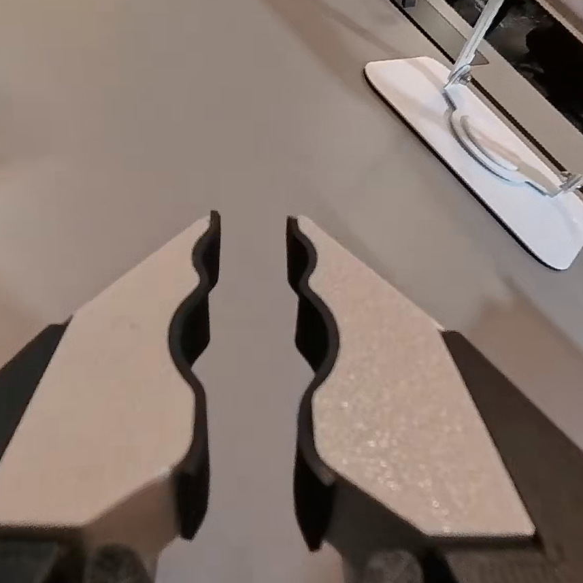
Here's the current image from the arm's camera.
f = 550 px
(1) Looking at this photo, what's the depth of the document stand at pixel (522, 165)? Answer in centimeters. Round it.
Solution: Roughly 50 cm from the viewpoint.
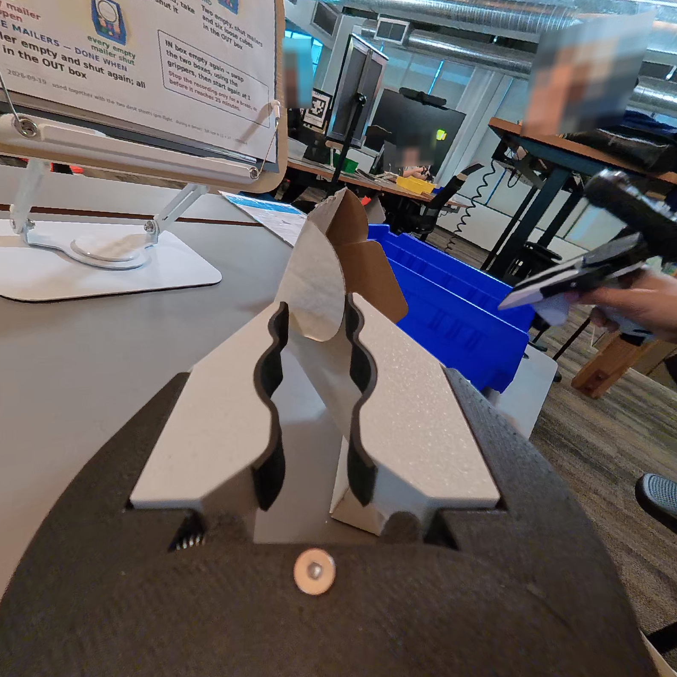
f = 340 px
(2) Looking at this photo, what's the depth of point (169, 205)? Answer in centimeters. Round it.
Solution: Roughly 42 cm from the viewpoint.
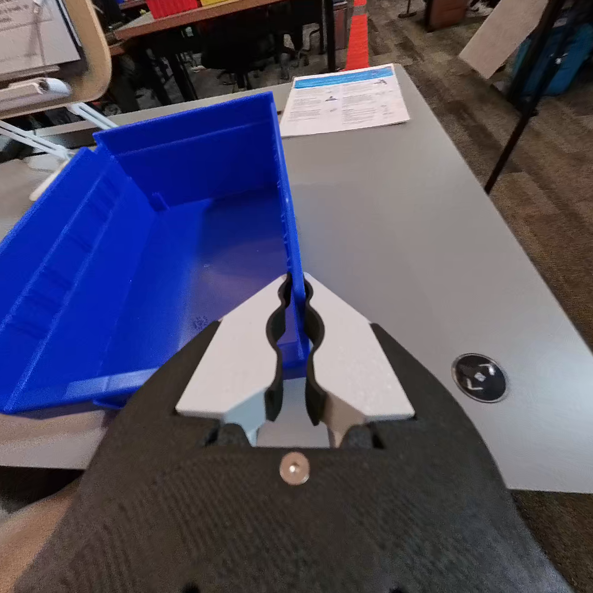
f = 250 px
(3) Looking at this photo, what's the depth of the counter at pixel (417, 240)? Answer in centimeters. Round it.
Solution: Roughly 26 cm from the viewpoint.
